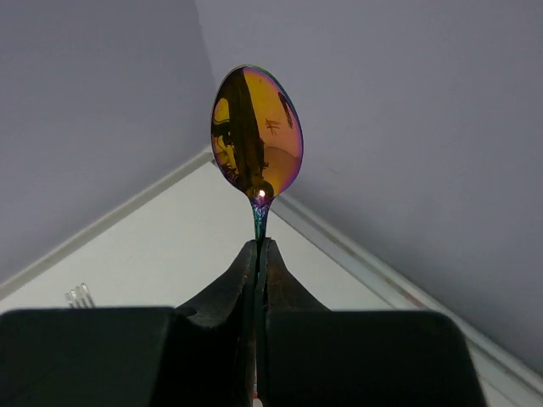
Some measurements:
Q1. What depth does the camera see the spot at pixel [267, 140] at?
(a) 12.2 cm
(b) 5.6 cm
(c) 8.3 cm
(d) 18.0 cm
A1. (a) 12.2 cm

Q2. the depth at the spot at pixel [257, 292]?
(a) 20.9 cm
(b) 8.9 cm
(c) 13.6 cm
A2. (b) 8.9 cm

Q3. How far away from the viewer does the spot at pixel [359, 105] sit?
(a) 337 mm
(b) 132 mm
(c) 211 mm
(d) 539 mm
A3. (a) 337 mm

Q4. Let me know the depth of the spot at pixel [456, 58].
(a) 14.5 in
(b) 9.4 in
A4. (b) 9.4 in

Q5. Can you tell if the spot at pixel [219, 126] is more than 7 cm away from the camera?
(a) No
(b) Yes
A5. (b) Yes

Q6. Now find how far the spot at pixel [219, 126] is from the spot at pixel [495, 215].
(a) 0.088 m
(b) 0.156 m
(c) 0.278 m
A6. (c) 0.278 m

